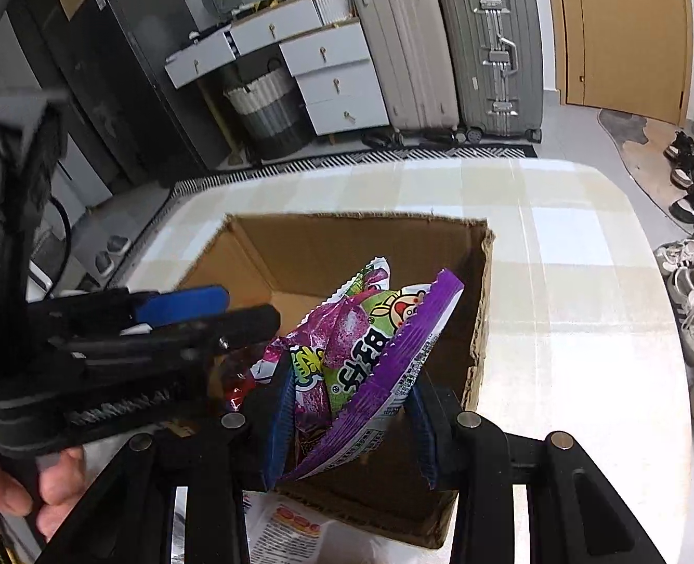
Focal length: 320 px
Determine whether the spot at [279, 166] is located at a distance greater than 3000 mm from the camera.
No
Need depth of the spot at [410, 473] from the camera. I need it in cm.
16.8 cm
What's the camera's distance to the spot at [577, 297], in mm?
212 mm
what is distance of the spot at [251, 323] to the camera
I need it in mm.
137 mm
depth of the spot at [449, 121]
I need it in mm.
1208 mm
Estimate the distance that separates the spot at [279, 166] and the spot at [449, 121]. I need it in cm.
89.6 cm
